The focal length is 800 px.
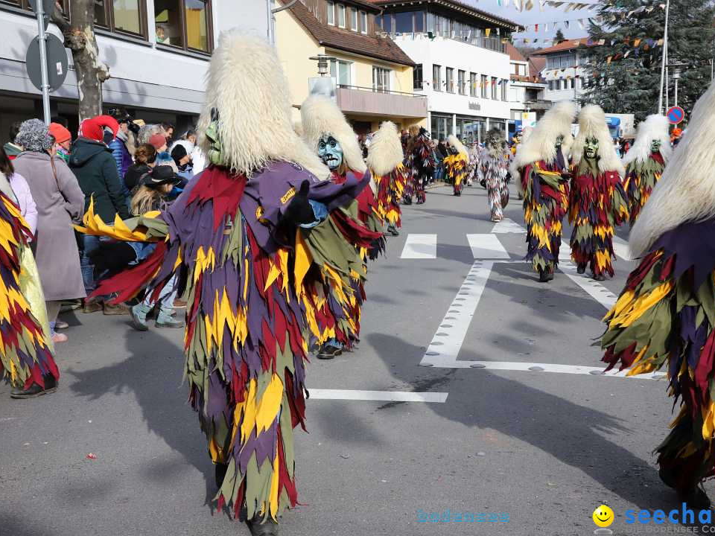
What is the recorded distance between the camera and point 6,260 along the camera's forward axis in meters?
5.28

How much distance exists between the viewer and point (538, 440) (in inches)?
178

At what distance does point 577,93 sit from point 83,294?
75.6m

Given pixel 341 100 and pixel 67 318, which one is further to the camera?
pixel 341 100

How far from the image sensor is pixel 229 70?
3.48 meters

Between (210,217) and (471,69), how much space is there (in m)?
50.7

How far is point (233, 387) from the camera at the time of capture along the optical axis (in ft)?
11.4

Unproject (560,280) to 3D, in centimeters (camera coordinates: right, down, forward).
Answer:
(255, 15, 1007)

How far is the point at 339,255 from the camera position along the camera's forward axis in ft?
11.3

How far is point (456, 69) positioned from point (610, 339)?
4849 centimetres

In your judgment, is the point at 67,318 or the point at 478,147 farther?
the point at 478,147

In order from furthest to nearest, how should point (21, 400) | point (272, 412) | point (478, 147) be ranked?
1. point (478, 147)
2. point (21, 400)
3. point (272, 412)

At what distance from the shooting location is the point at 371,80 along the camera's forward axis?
41.0 meters

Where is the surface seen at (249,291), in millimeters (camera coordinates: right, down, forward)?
(-469, 101, 3472)

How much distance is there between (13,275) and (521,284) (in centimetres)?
613

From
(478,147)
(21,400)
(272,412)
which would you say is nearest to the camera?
(272,412)

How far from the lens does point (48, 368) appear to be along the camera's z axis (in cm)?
554

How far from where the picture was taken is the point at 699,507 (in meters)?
3.59

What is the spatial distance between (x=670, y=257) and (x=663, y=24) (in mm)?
45266

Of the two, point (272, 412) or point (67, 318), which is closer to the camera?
point (272, 412)

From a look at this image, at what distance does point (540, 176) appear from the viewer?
10.1m

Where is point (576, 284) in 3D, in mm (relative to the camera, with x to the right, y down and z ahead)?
(2680, 196, 9777)

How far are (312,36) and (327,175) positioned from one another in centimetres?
3329
